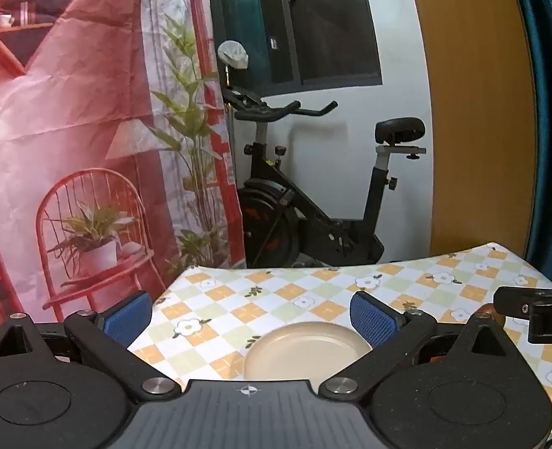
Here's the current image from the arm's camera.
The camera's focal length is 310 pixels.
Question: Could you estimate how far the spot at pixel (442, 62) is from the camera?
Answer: I'd estimate 24.4 inches.

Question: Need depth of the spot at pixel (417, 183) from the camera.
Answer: Roughly 53.2 inches from the viewpoint.

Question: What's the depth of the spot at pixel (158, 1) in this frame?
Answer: That's 35.3 inches.

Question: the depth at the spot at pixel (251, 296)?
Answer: Maybe 26.3 inches.

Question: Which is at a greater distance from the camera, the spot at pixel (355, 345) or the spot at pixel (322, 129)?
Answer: My answer is the spot at pixel (322, 129).

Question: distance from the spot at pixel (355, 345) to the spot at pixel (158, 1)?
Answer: Approximately 49.5 inches.

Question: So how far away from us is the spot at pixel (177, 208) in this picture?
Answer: It's about 46.0 inches away.

